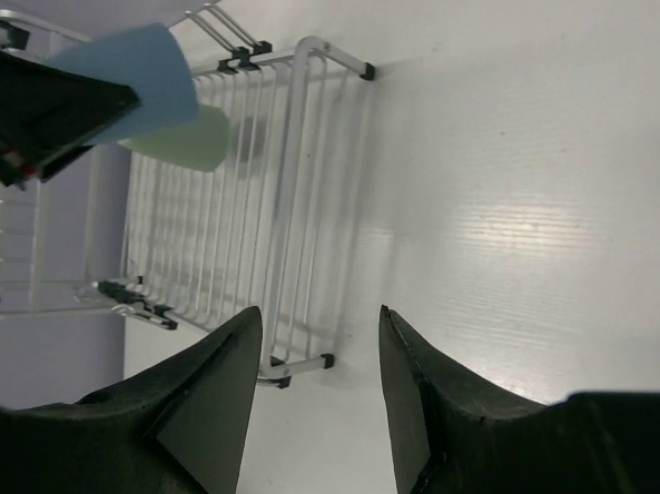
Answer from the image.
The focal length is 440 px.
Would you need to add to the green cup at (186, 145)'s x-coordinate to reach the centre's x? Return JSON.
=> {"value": "yes"}
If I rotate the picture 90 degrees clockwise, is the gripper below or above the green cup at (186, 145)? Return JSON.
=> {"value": "below"}
